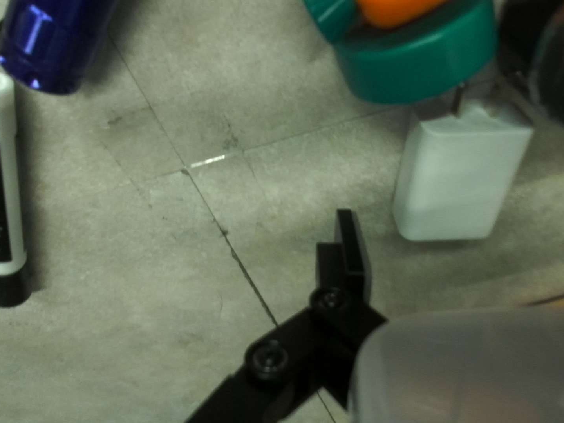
Q: distance camera pixel (209, 352)
A: around 10.8 in
Q: Could you estimate how far pixel (295, 138) is from the camera?
A: around 6.7 in
Q: Seen from the camera, which is farther off, pixel (198, 150) or pixel (120, 51)?
A: pixel (198, 150)
Q: Camera distance of pixel (413, 284)?
A: around 9.3 in
Q: What is the depth value of pixel (245, 142)?
A: around 6.7 in
Q: I'd like the distance from the camera to pixel (410, 344).
A: around 2.9 in
